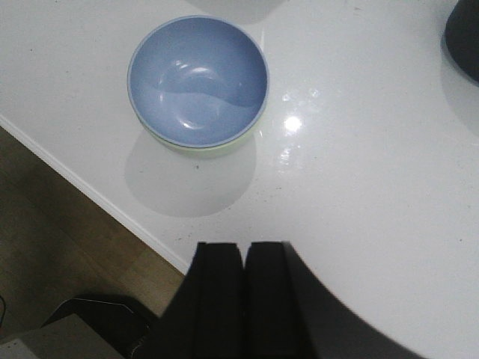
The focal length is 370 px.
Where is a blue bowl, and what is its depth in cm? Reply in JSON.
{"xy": [198, 71], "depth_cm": 41.4}
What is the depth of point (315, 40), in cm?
47.3
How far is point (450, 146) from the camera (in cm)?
40.8
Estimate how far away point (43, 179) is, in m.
1.21
